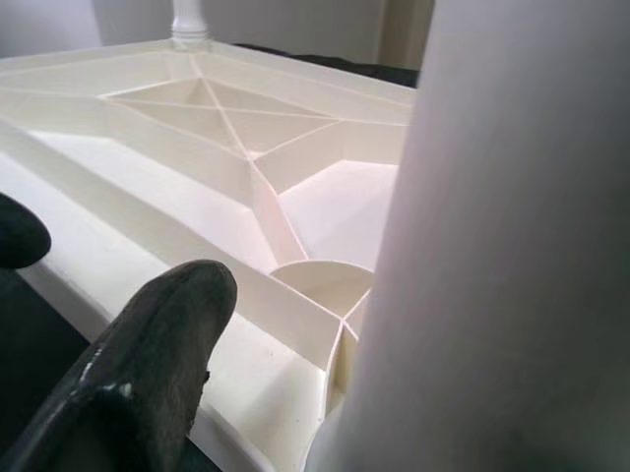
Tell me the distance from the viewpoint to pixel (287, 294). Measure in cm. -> Close to 14.0 centimeters.
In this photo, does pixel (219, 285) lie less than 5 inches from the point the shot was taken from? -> yes
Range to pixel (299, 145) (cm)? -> Its depth is about 26.8 centimeters.
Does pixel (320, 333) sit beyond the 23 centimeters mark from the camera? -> no
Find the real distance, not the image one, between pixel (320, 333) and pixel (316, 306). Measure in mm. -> Somewhere around 10 millimeters.
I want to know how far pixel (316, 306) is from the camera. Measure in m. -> 0.135 meters from the camera.
